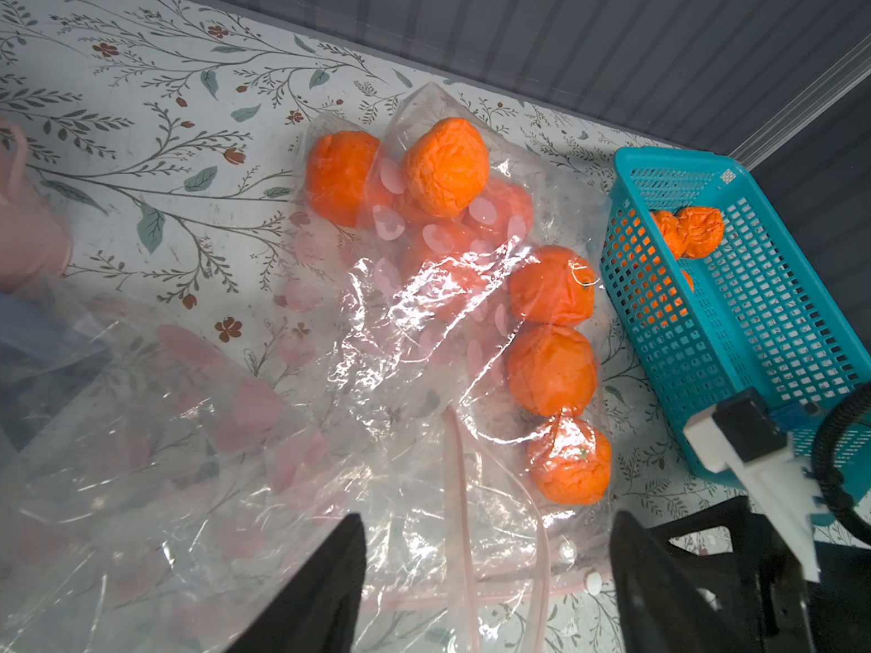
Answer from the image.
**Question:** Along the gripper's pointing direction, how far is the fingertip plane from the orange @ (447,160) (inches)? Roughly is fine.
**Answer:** 8 in

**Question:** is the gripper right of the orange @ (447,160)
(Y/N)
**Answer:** Y

